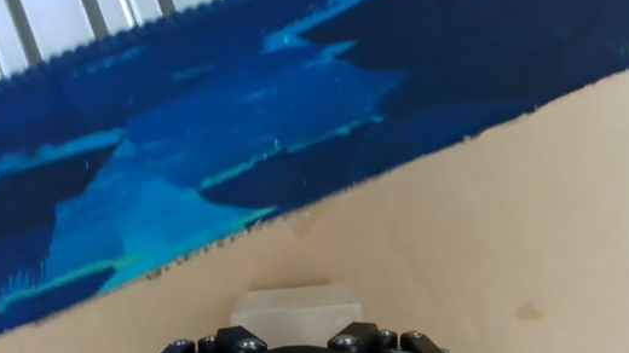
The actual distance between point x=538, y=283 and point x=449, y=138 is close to 100 mm.
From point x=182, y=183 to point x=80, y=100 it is 73 mm.
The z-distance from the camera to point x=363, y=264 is 315 mm.
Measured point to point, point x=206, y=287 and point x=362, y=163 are 115 mm apart.
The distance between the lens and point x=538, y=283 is 324 mm.
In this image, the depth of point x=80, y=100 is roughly 309 mm.
